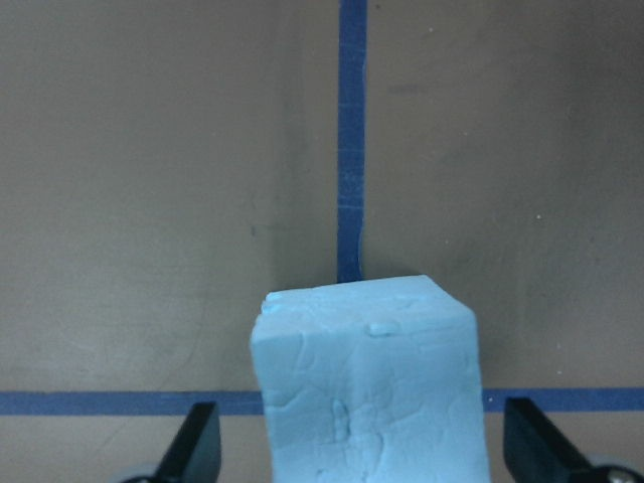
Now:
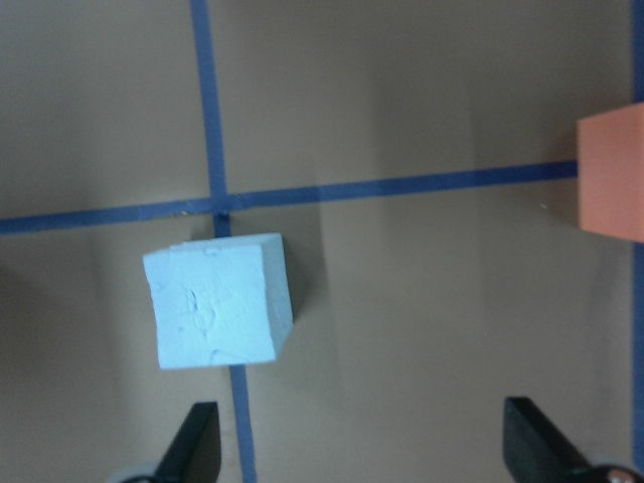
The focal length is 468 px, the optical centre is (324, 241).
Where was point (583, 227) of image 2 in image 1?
out of view
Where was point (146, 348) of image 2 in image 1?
out of view
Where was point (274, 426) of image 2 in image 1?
out of view
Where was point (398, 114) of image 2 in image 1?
out of view
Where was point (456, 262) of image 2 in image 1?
out of view
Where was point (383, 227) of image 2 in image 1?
out of view
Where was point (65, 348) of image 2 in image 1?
out of view
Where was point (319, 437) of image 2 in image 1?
out of view
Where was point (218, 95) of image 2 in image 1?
out of view
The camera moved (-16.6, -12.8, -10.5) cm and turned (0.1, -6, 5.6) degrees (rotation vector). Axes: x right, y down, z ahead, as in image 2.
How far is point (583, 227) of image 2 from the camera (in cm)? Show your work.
In image 1: out of view, so can't triangulate
Depth ~ 26.4 cm
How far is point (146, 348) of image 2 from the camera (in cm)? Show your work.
In image 1: out of view, so can't triangulate
Depth ~ 29.5 cm
